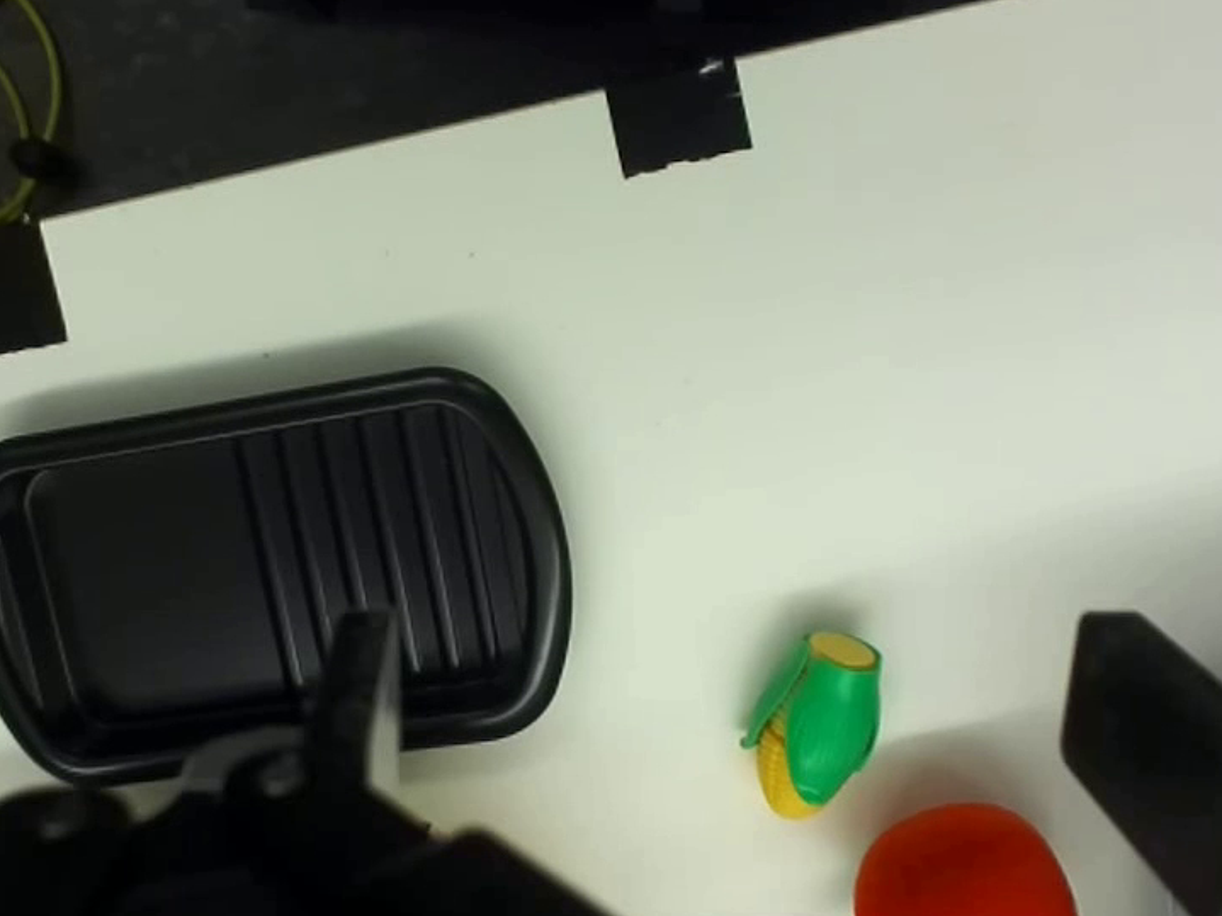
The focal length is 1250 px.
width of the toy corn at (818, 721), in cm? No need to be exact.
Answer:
Edge to edge, the toy corn at (818, 721) spans 5 cm.
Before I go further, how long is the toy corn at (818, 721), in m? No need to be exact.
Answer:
Physically, the toy corn at (818, 721) is about 0.07 m in length.
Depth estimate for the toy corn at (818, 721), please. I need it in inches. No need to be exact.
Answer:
The range from the camera to the toy corn at (818, 721) is 19 in.
